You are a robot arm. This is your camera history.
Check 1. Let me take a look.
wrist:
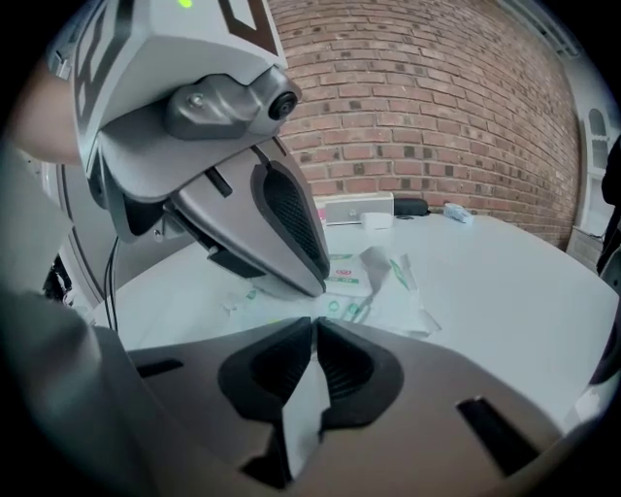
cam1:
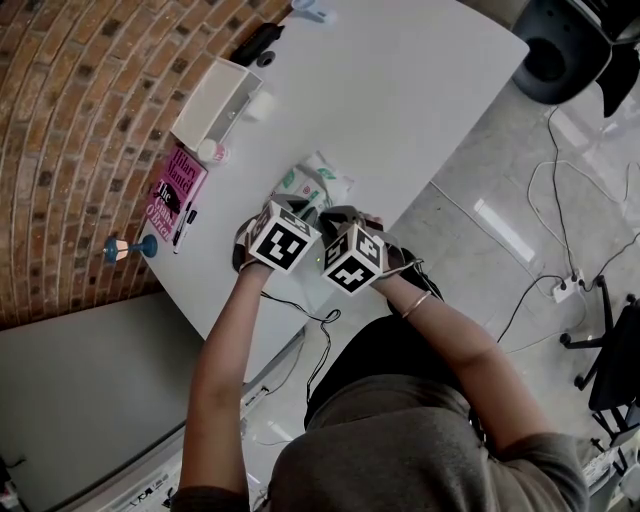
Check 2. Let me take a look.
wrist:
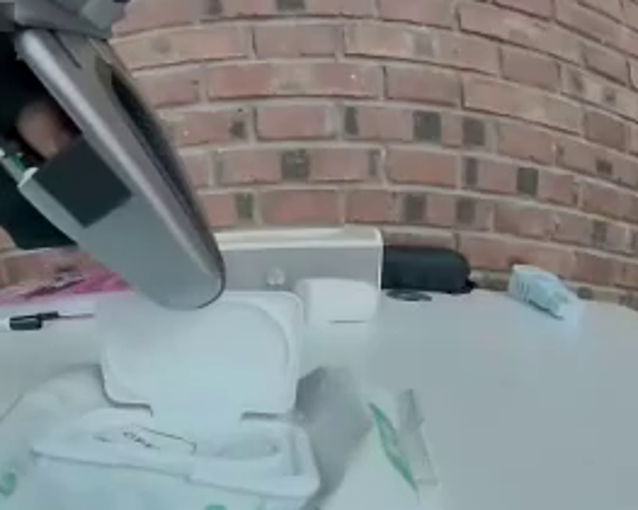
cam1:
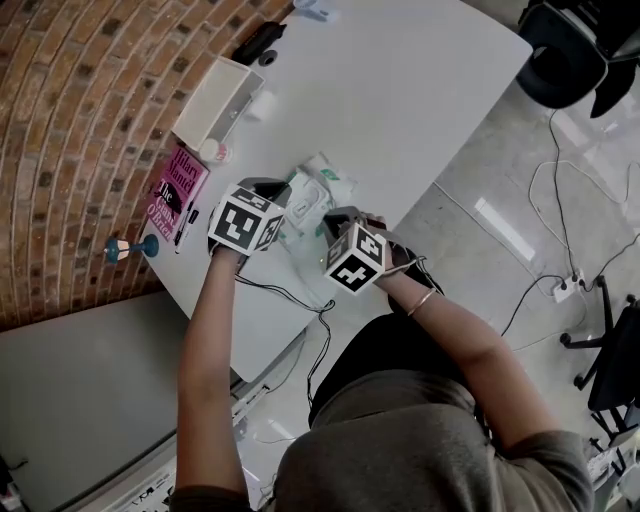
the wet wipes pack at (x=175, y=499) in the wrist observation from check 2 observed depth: 8.0 cm
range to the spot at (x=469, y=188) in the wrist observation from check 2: 60.8 cm
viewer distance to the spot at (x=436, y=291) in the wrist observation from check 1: 13.9 cm
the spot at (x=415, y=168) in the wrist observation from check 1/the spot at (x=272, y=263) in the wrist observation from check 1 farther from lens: the spot at (x=415, y=168) in the wrist observation from check 1
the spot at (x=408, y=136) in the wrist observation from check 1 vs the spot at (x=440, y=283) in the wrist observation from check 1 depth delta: 24.6 cm
